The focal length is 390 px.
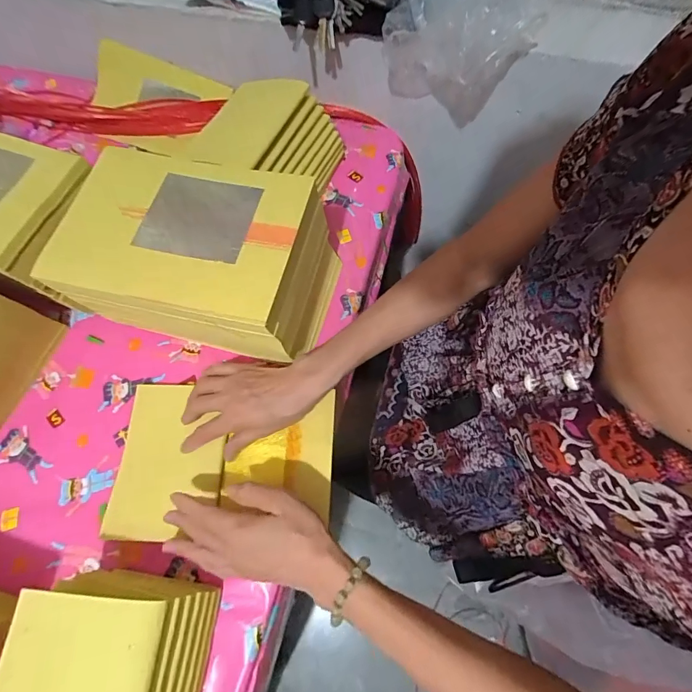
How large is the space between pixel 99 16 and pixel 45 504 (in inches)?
28.21

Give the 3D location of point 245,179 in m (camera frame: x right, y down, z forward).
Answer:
(-0.101, -0.170, 0.384)

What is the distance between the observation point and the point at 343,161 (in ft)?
1.895

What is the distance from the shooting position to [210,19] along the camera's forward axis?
1.731 feet

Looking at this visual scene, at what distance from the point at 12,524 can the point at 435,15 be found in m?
0.747

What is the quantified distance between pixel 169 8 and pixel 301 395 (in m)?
0.605

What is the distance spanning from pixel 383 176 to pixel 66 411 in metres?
0.520

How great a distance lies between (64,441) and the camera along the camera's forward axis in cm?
47.7

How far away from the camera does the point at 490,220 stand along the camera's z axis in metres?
0.364

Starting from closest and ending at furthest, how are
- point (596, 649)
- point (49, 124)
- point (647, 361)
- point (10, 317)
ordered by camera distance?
point (647, 361)
point (10, 317)
point (596, 649)
point (49, 124)

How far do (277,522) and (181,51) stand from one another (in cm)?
71.5

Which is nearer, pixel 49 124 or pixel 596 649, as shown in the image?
pixel 596 649

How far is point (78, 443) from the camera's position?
1.563ft

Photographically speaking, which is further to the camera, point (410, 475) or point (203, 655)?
point (410, 475)

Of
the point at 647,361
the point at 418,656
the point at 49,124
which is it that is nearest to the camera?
the point at 647,361

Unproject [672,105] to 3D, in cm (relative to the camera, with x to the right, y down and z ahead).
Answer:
(17.3, -12.7, 19.6)

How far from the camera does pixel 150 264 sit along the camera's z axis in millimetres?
368

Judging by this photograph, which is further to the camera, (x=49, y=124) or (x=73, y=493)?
(x=49, y=124)

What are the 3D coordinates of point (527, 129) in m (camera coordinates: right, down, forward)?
(0.265, -0.316, 0.544)

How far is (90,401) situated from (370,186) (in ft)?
1.526

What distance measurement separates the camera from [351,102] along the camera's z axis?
58.5 centimetres

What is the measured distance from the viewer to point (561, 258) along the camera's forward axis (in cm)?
26.1

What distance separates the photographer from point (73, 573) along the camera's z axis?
431mm
